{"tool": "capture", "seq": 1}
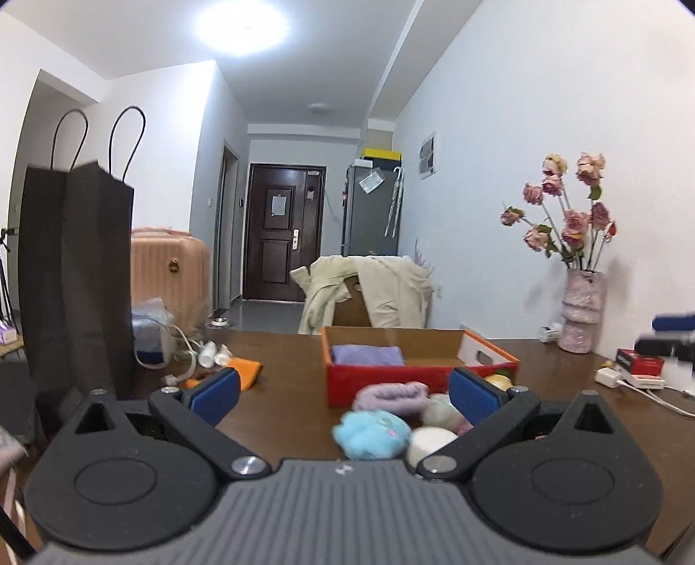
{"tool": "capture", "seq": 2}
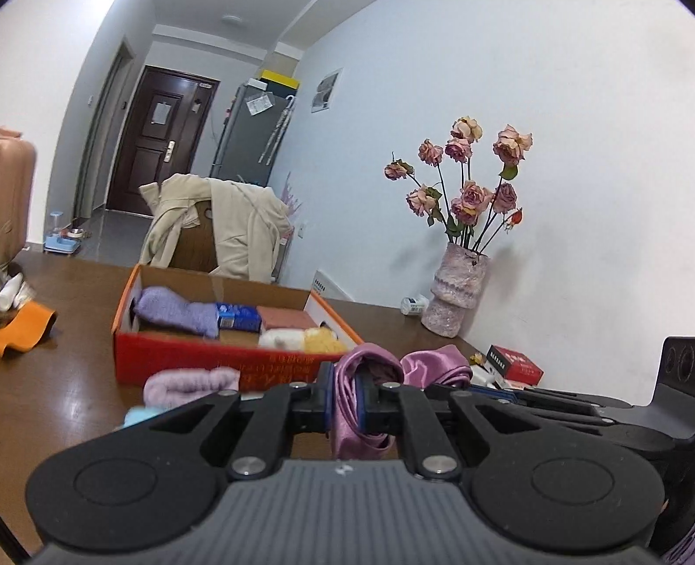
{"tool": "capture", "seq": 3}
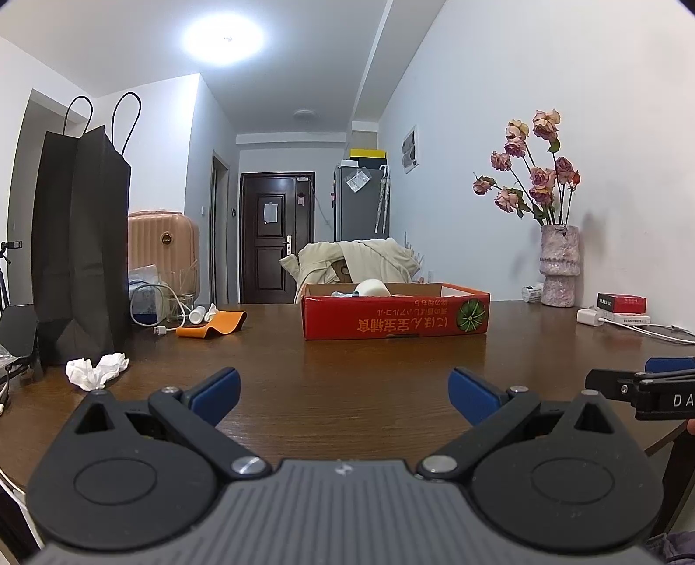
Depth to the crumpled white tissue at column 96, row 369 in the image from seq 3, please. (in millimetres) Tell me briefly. About 290mm from the camera.
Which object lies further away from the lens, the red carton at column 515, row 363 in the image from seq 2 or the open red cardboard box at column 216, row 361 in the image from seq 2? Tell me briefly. the red carton
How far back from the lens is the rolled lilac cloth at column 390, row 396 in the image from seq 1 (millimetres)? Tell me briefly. Roughly 423mm.
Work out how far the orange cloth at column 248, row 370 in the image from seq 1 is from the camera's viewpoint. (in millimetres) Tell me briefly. 530mm, roughly.
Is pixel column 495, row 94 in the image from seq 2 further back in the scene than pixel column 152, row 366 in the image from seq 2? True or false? True
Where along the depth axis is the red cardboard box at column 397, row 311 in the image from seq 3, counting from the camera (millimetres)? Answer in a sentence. The depth is 529mm.
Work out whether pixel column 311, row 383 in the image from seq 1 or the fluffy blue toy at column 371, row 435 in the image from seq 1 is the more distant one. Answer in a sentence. Pixel column 311, row 383 in the image from seq 1 lies farther out.
